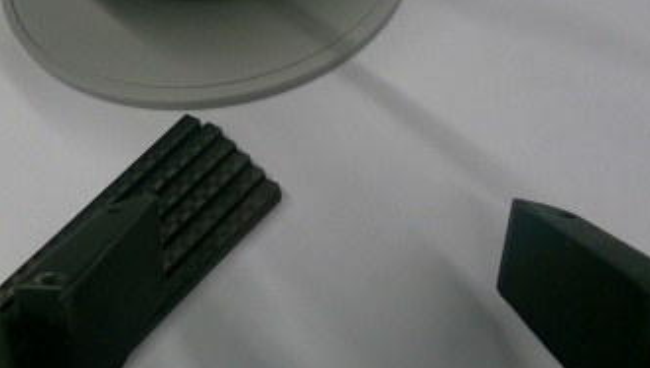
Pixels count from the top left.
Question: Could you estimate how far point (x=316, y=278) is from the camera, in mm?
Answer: It's about 113 millimetres away.

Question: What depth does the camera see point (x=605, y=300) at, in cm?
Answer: 6.9 centimetres from the camera.

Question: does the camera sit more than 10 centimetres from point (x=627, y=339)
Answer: No

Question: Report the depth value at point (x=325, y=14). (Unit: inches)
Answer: Somewhere near 6.0 inches.

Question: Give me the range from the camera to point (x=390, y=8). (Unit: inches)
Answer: I'd estimate 6.1 inches.

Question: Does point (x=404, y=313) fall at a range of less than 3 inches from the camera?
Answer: No

